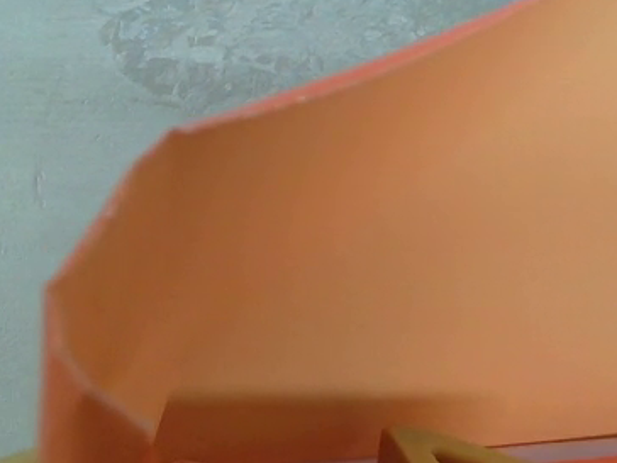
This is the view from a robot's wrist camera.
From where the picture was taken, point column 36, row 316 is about 24.8 centimeters away.
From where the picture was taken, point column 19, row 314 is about 24.6 centimeters away.
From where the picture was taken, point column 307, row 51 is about 35.1 centimeters away.
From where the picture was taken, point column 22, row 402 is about 23.0 centimeters away.
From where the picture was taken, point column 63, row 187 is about 28.0 centimeters away.
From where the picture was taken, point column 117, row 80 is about 31.8 centimeters away.
